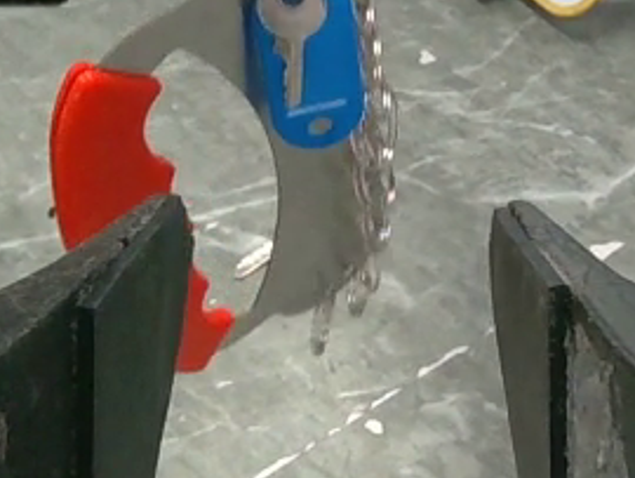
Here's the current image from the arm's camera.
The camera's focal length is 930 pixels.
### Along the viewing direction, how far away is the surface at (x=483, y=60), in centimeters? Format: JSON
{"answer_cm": 59.9}

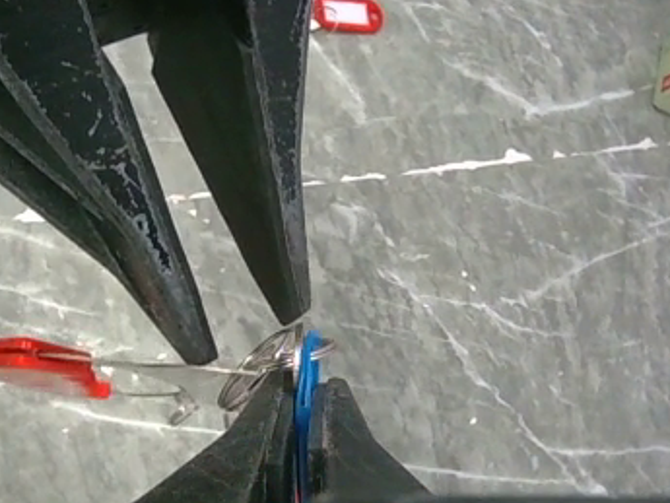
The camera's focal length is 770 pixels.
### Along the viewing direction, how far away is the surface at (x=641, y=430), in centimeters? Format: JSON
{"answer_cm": 52.8}

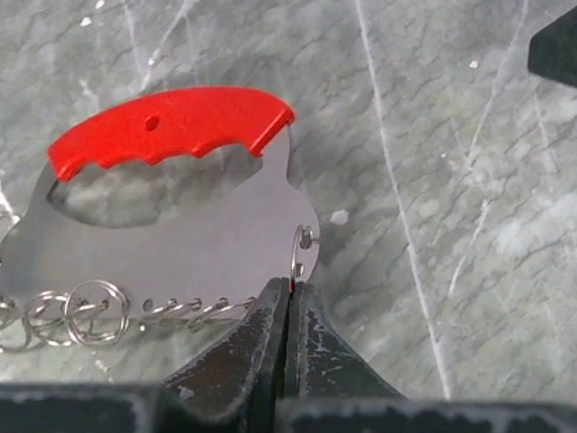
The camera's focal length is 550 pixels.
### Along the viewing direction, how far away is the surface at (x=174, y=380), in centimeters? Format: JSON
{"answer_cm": 8.4}

